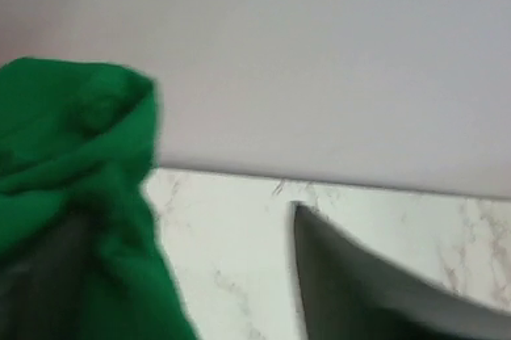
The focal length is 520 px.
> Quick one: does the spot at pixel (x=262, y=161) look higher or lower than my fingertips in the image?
higher
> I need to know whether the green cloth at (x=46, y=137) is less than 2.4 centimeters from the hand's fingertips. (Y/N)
N
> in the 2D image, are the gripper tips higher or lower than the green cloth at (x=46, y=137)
lower
